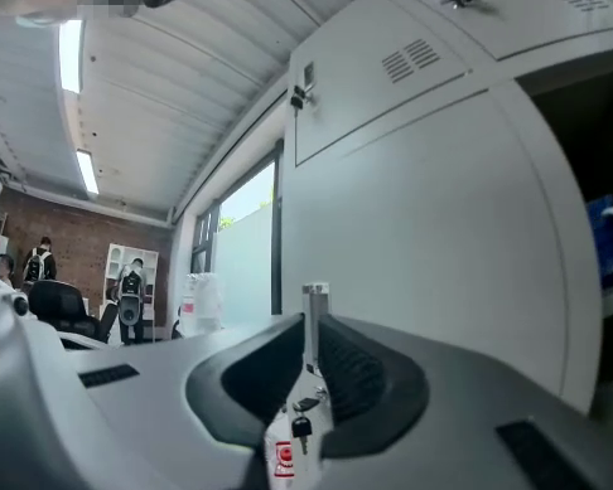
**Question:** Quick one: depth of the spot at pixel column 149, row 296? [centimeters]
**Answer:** The camera is 308 centimetres from the spot at pixel column 149, row 296.

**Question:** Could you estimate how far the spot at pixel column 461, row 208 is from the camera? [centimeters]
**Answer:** Close to 12 centimetres.

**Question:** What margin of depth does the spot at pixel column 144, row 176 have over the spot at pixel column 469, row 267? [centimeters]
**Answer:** Looks like 227 centimetres.

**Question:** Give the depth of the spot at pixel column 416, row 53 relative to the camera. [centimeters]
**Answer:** I'd say 14 centimetres.

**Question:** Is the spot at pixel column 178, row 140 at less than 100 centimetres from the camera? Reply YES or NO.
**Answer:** NO

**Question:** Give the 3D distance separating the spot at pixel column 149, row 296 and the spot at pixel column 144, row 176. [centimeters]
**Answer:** Roughly 222 centimetres in a straight line.

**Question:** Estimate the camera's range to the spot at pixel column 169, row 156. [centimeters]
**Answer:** It's 208 centimetres away.

